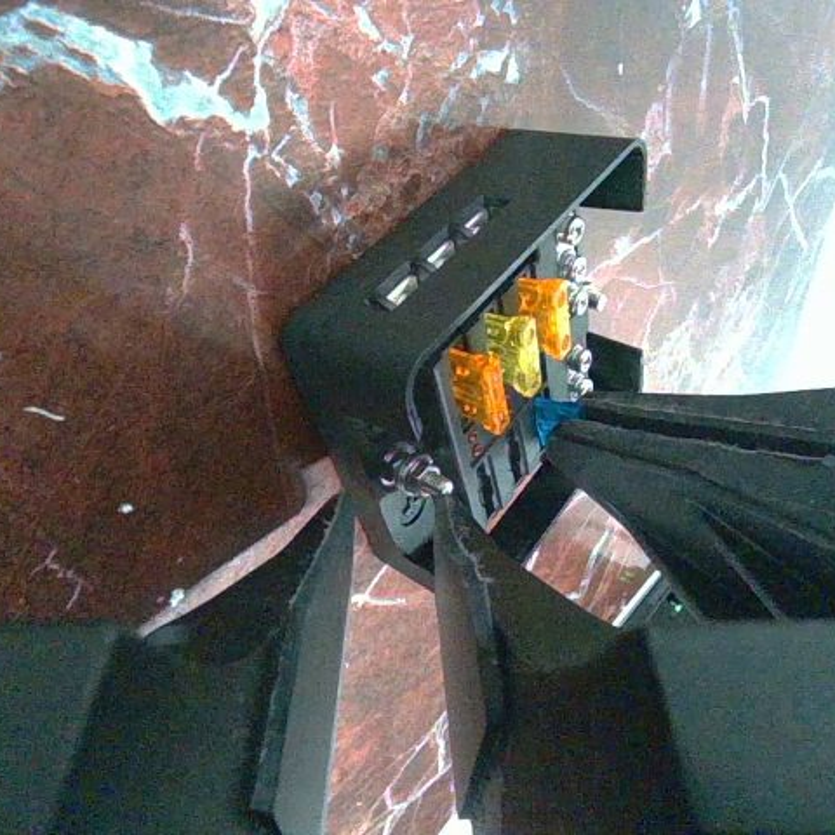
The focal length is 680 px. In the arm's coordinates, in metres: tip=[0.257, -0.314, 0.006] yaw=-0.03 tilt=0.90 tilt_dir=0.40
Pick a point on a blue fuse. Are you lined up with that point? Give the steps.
Blue fuse: pixel (554, 413)
Going straight down, the gripper lands at: (367, 501)
Error right in the image ≈ 0.049 m
Error up in the image ≈ 0.006 m
Image right, in the arm's axes = (cos(yaw), sin(yaw)) = (cos(-0.03), sin(-0.03)) = (1.000, -0.030)
Image up, in the arm's axes = (-sin(yaw), cos(yaw)) = (0.030, 1.000)
Move = error right × image right + error up × image up = 0.049 × (1.000, -0.030) + 0.006 × (0.030, 1.000) = (0.049, 0.005) m
New position = tip + move = (0.257, -0.314) + (0.049, 0.005) = (0.306, -0.309) m
Distance to move = √(0.049² + 0.005²) = 0.049 m
Lined up (within 0.02 m)? 0.049 ≥ 0.02, so no
